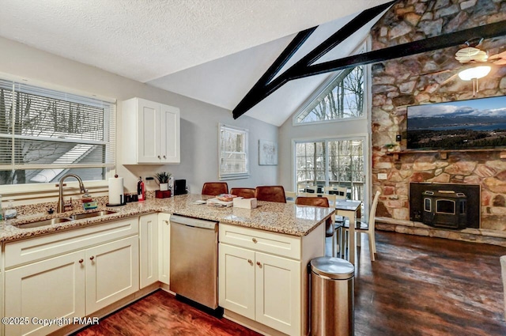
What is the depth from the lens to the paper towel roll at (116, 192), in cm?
257.4
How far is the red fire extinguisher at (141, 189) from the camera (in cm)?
292.0
